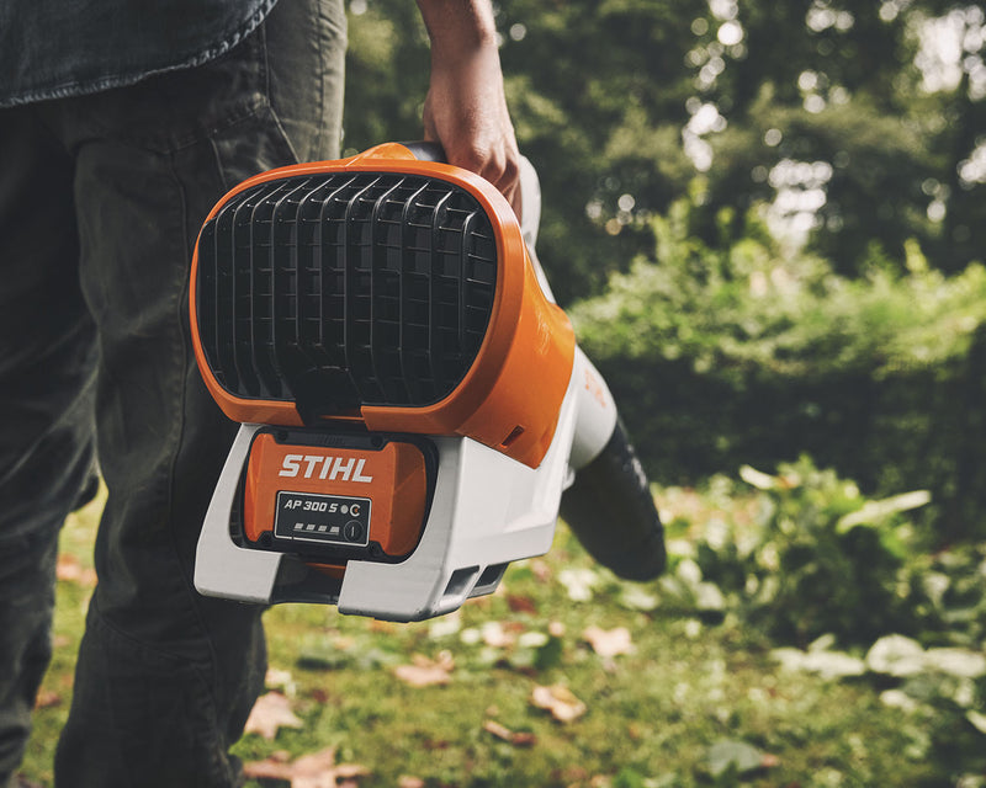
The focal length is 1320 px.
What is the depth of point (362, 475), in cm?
66.4
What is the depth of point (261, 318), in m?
0.665
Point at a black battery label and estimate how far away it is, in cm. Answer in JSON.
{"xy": [323, 518], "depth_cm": 66.4}
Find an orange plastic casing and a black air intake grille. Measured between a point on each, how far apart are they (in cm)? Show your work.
Orange plastic casing: pixel (502, 357), depth ≈ 64.3 cm
Black air intake grille: pixel (345, 291), depth ≈ 64.6 cm
Difference across the image ≈ 8.3 cm
Depth difference = 64.6 - 64.3 = 0.3 cm
Total distance = √(difference across the image² + depth difference²) = √(8.3² + 0.3²) = 8.3 cm
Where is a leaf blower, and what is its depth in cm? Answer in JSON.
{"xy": [397, 394], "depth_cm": 66.3}
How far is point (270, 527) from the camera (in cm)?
67.7
